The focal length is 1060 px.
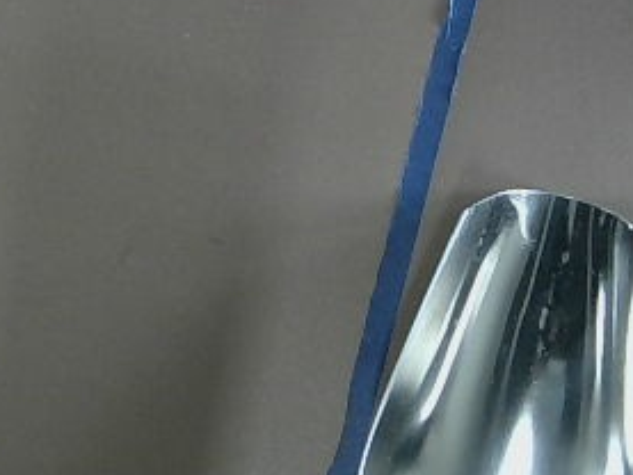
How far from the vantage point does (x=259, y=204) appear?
366 mm

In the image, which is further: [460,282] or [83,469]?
[83,469]

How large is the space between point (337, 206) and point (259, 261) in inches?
1.30

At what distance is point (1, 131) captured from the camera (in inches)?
14.51

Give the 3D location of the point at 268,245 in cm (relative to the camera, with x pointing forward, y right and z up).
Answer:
(36.7, -1.7, -0.3)

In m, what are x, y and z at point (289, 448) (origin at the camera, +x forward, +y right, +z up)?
(0.373, -0.010, -0.073)

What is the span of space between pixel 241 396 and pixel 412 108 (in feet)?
0.382

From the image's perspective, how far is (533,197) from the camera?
358 millimetres

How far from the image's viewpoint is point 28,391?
0.375 metres

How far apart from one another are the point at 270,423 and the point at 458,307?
0.256 feet

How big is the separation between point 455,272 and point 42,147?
5.89 inches

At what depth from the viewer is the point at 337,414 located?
1.216 ft

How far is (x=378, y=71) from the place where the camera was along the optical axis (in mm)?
361

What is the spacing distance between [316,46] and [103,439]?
0.157 metres

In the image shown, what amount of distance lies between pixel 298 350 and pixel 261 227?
0.147 ft

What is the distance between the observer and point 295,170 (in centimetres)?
36.5

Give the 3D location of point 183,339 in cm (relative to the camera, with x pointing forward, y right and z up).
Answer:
(37.1, -4.6, -3.5)

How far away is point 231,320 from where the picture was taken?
1.213 feet

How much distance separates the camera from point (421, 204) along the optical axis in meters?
0.364
